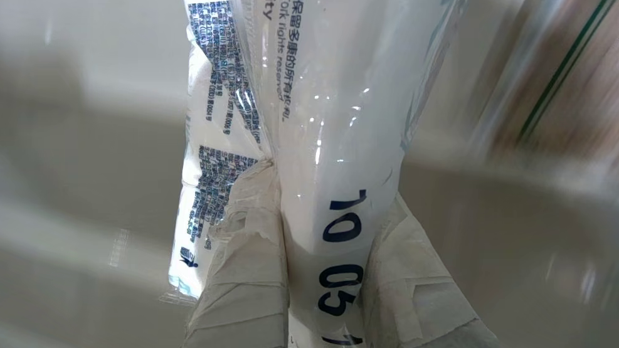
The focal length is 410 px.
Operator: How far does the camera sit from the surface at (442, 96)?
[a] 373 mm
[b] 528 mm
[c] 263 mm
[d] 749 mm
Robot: [c]
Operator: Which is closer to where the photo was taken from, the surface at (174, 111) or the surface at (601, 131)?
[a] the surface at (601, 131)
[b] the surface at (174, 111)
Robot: [a]
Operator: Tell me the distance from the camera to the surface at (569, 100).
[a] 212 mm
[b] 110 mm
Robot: [a]
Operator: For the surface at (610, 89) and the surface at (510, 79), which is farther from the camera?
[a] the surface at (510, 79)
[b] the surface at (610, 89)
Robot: [a]
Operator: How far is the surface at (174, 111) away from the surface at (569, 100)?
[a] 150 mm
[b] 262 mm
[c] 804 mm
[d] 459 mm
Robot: [b]
